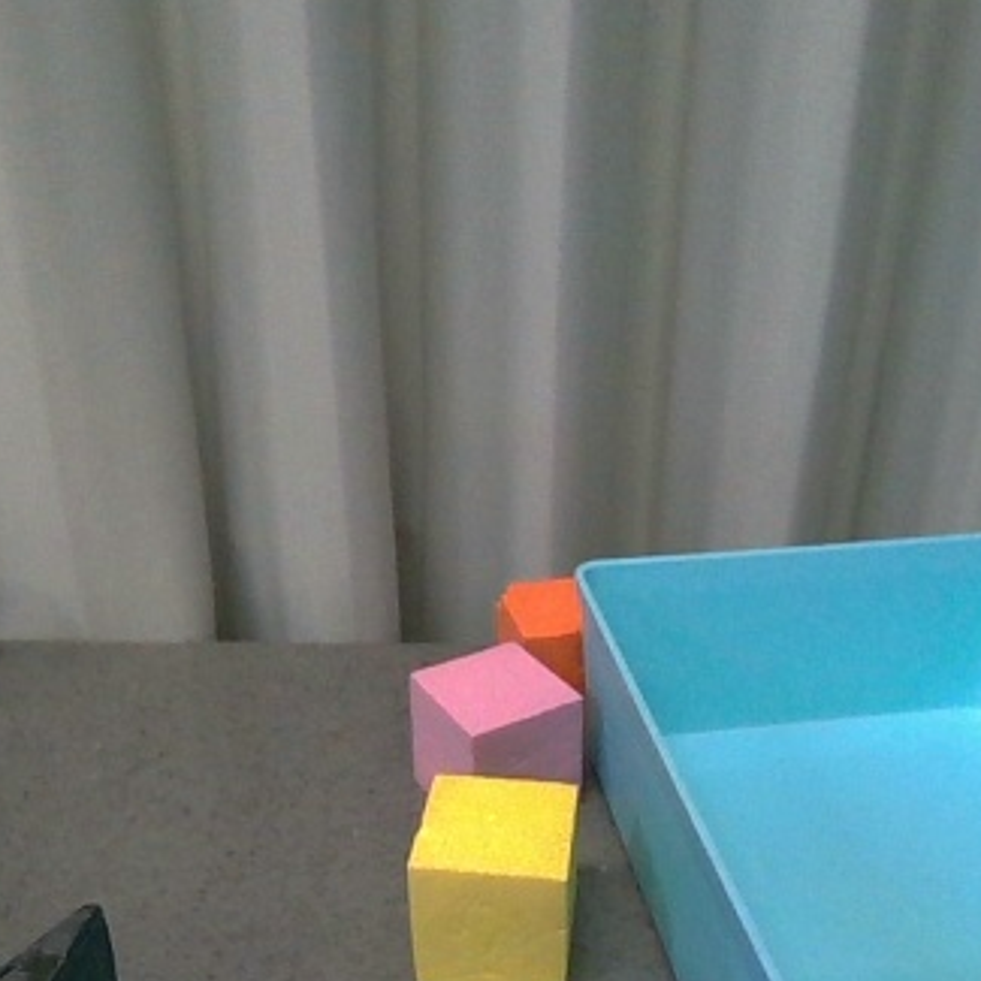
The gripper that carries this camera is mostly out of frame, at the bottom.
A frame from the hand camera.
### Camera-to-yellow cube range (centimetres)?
~42.7 cm

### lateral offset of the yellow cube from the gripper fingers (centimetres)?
0.6 cm left

